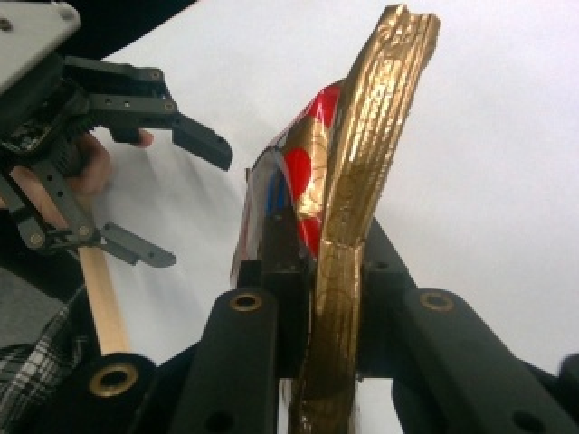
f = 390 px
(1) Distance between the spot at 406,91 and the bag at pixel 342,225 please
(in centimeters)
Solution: Around 2.8 cm.
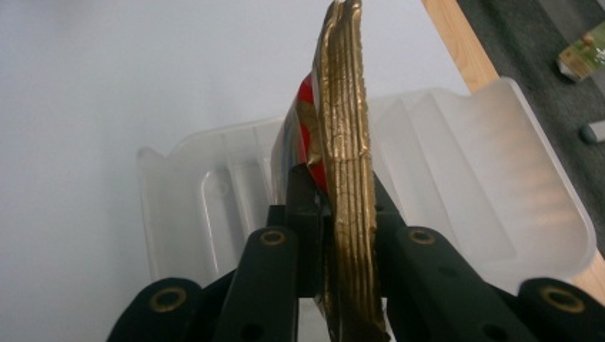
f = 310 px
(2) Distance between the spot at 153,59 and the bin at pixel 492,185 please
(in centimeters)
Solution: Around 30.7 cm.
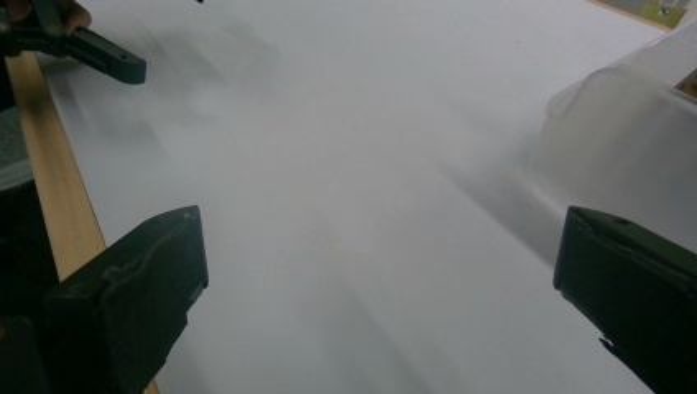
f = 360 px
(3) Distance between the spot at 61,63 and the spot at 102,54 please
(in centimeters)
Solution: Around 14.5 cm.
